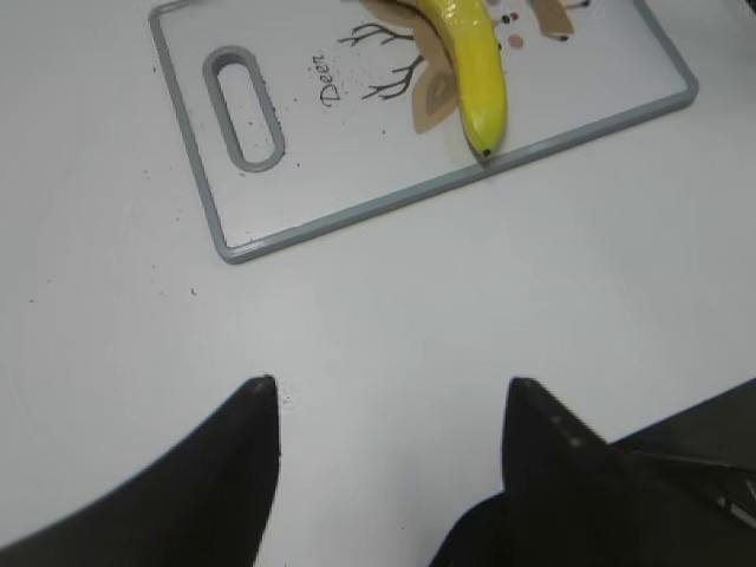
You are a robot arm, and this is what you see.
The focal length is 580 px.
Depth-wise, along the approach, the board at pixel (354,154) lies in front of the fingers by 12.3 inches.
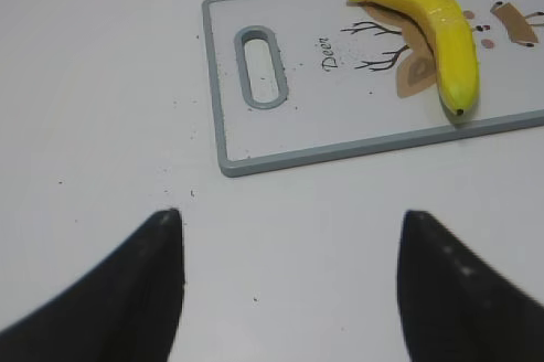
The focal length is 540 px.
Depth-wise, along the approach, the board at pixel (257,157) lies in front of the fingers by 11.3 inches.
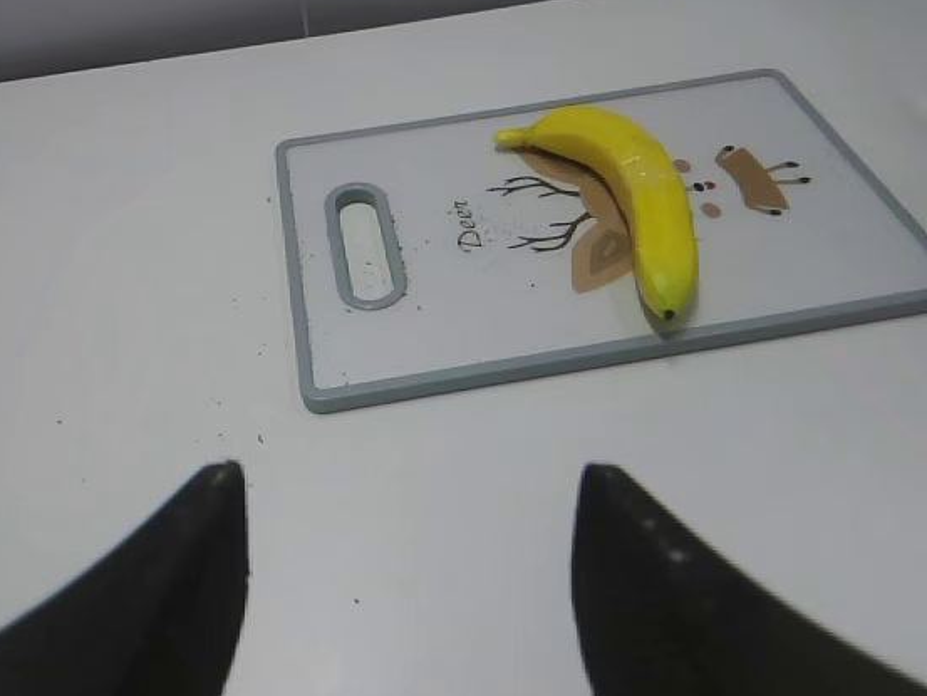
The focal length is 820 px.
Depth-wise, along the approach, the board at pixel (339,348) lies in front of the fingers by 12.1 inches.
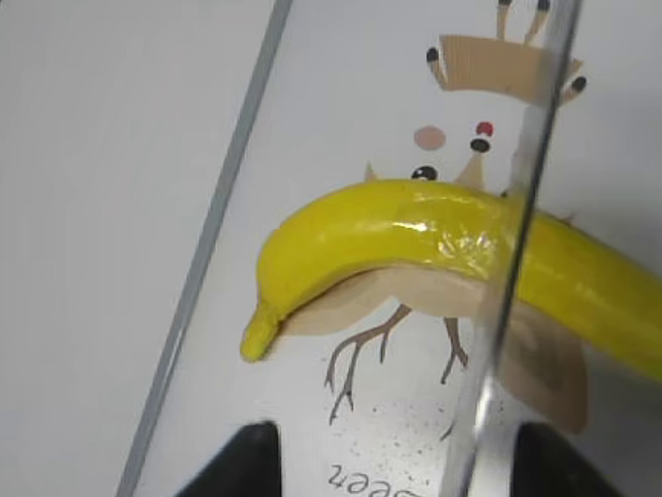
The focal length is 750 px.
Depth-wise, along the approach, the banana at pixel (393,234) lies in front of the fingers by 6.4 inches.
